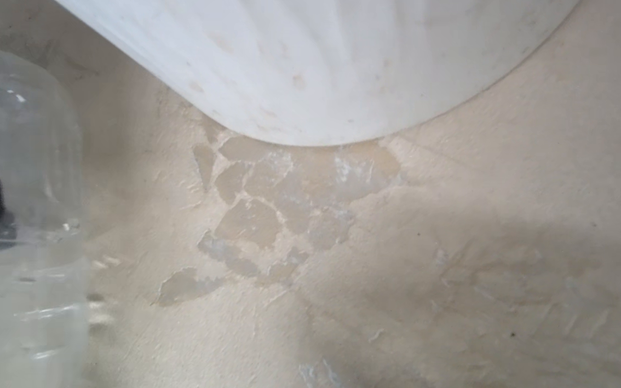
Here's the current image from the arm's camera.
**Is point (x=14, y=42) nearer the camera than point (x=222, y=25), or is it the reverse?**
point (x=222, y=25)

**How far apart, point to point, are point (x=14, y=42) and point (x=374, y=145)?**
263 mm

**Of the two, point (x=316, y=3) and point (x=238, y=333), which one is farther back?**
point (x=238, y=333)

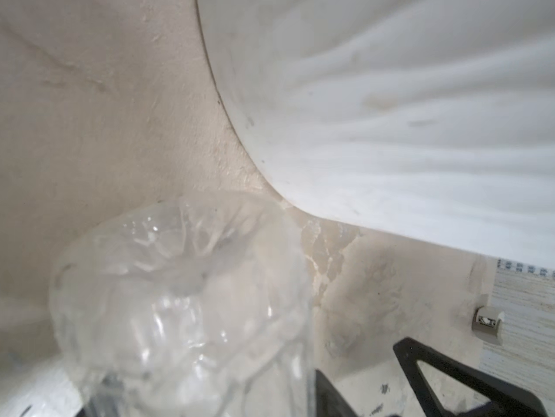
**How far apart, point to point, are point (x=102, y=4) and point (x=58, y=32)?**
18 mm

**Of the two, point (x=383, y=327) and point (x=58, y=32), which one is farther back?**
point (x=383, y=327)

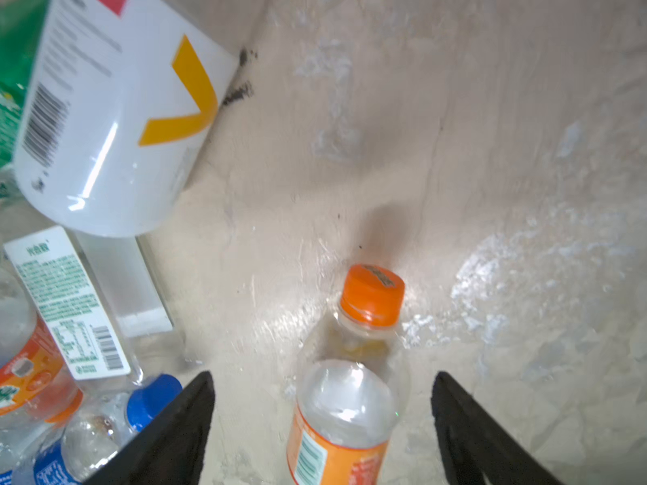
**How far apart, point to point, are point (x=138, y=217) and point (x=381, y=197)?**
126 mm

